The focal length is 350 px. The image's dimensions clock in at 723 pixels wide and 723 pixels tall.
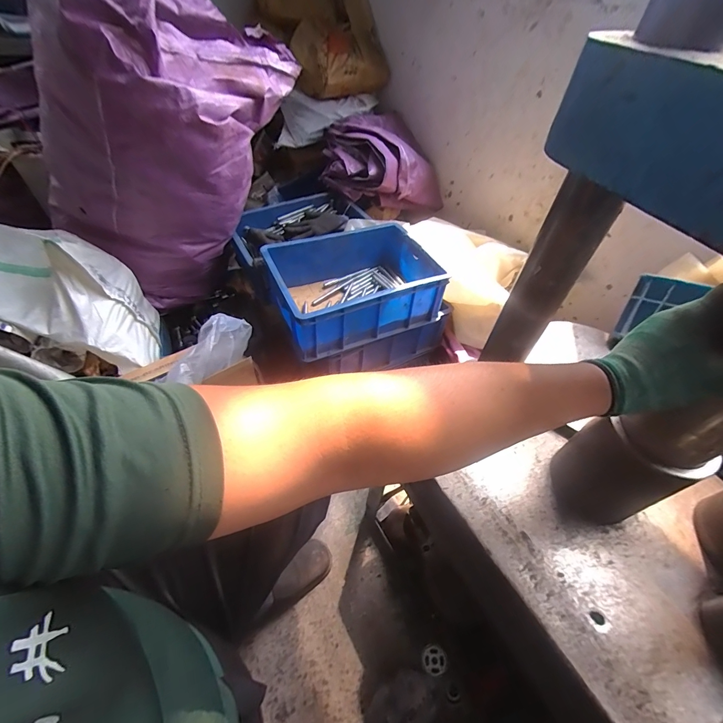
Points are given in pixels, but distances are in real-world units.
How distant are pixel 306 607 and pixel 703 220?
882 millimetres

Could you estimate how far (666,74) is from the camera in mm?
242

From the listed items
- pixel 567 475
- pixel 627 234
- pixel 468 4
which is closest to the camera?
pixel 567 475

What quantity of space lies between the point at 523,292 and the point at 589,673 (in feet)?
1.406

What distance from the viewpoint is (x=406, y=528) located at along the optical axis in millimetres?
819

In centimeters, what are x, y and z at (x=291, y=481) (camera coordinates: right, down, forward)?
(-4.5, 7.7, 22.8)

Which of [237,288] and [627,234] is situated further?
[237,288]

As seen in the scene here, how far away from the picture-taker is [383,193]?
1.120m

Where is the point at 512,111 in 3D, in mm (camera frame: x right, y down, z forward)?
(421, -699, 990)

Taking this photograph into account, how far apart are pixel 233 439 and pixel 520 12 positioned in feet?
3.943

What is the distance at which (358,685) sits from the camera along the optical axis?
684mm

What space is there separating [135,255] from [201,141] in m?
0.386

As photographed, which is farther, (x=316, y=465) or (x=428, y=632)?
(x=428, y=632)

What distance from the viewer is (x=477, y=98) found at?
3.467 ft

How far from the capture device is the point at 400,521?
32.59 inches

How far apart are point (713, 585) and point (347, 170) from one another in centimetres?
120.8

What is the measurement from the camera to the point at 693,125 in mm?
235

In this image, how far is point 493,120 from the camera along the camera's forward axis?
3.420 ft

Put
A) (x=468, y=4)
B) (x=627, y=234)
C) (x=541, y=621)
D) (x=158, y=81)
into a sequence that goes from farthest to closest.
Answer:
(x=468, y=4) → (x=627, y=234) → (x=158, y=81) → (x=541, y=621)

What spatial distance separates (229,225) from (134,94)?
0.317 m

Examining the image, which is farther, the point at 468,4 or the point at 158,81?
the point at 468,4

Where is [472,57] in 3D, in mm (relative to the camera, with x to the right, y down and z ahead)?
(317, -868, 1013)

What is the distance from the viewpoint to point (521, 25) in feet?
2.876
